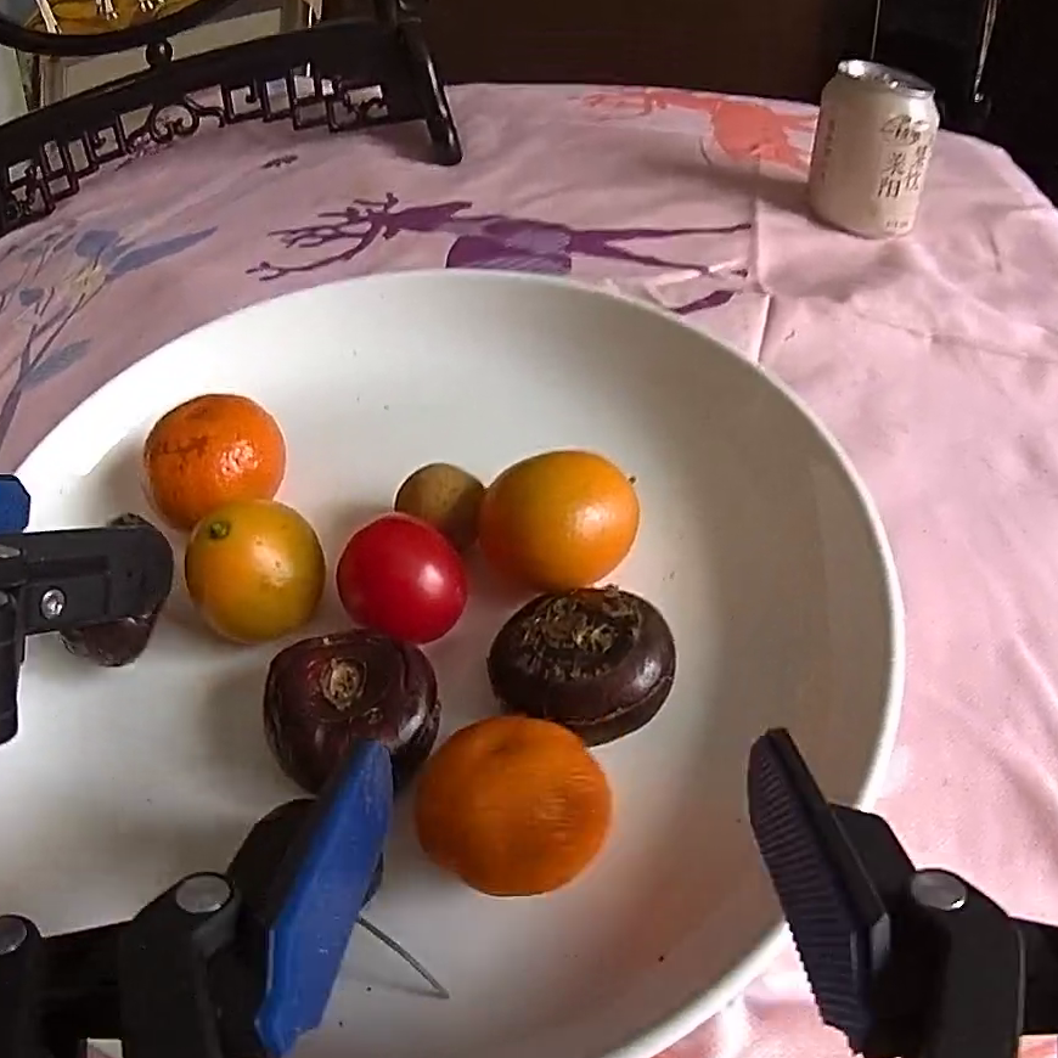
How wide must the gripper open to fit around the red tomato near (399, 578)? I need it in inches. About 1.2 in across.
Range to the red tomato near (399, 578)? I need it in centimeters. It's roughly 16.9 cm from the lens.
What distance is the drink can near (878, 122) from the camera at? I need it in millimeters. Its depth is about 308 mm.
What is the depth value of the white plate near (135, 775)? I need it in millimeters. About 159 mm.
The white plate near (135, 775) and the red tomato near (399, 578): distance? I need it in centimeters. roughly 8.7 cm
